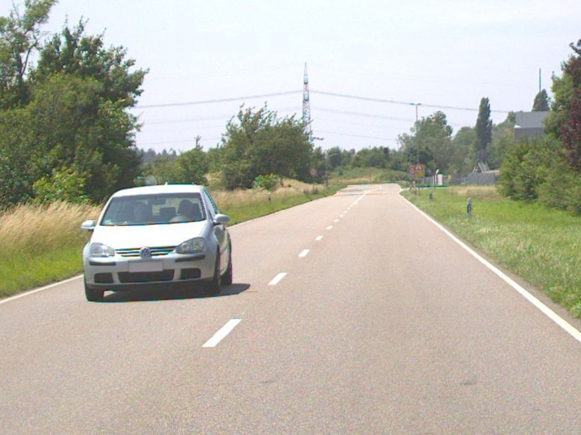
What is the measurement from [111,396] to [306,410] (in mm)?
1731

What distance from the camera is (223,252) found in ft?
99.2

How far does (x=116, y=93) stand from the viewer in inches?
2654

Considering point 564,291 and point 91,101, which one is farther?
point 91,101

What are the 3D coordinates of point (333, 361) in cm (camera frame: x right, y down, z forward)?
(36, 119, 1888)

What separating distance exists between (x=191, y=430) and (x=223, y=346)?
6.69 metres

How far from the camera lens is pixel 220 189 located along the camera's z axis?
31.8 metres

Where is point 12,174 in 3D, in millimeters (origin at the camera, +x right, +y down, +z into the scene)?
(-7886, -1220, 65280)

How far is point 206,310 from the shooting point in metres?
26.4

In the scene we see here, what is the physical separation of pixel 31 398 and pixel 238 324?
7.45m

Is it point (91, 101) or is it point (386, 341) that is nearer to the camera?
point (386, 341)

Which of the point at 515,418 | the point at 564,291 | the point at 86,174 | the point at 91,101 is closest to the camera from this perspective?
the point at 515,418

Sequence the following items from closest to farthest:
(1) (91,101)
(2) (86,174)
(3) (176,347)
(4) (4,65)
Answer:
(3) (176,347)
(2) (86,174)
(1) (91,101)
(4) (4,65)

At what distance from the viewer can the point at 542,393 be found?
53.1 ft

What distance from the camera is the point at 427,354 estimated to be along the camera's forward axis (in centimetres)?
1973

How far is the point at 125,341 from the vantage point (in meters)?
21.9

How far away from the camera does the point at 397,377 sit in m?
17.5

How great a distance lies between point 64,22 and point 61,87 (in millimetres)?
2291

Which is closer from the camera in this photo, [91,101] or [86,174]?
[86,174]

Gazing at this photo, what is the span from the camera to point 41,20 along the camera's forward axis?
68043mm

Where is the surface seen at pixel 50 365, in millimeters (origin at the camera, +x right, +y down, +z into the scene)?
(-2005, 1225, 19156)

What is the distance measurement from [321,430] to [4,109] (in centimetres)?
5577

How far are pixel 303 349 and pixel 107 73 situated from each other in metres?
48.8
